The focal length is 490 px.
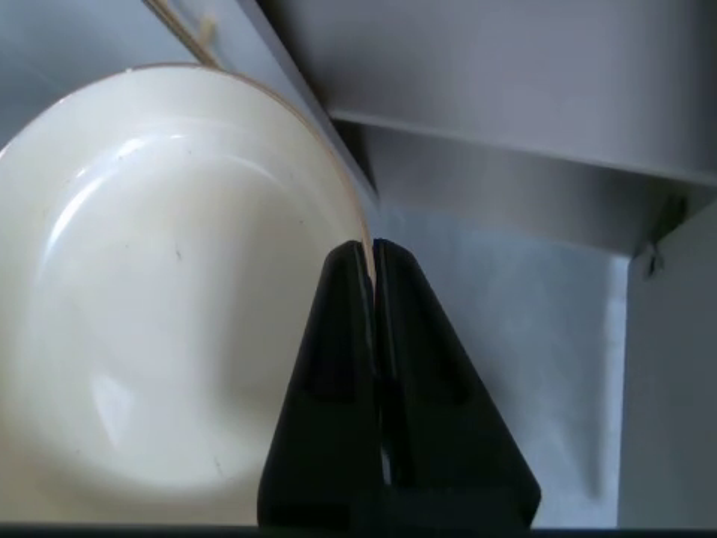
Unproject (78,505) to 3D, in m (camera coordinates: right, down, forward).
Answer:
(-0.090, 0.077, 0.154)

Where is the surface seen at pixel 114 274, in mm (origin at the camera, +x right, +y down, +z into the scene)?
(-89, 2, 174)

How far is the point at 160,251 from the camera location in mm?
173

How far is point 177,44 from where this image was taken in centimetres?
39.5

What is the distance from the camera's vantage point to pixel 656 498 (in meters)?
0.521

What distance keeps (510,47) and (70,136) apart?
0.472 m

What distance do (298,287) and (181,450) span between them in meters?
0.069

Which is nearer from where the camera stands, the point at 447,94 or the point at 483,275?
the point at 447,94

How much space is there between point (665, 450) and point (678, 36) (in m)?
0.402

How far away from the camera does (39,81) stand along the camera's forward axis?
592mm

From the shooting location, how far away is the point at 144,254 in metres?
0.174

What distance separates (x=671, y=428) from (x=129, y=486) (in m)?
0.518

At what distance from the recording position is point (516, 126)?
50.0 cm

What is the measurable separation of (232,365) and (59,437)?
0.065 metres

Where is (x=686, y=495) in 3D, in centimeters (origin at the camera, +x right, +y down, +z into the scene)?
(29.2, 20.2, 45.3)

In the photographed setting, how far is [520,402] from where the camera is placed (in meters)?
0.829

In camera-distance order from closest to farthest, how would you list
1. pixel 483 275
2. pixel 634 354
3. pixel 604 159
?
pixel 604 159 → pixel 634 354 → pixel 483 275

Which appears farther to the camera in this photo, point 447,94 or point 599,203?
point 599,203

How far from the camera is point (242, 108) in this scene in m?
0.155

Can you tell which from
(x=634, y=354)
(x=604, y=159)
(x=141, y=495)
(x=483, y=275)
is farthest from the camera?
(x=483, y=275)

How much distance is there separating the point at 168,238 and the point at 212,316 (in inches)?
1.29

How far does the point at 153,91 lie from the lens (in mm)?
160
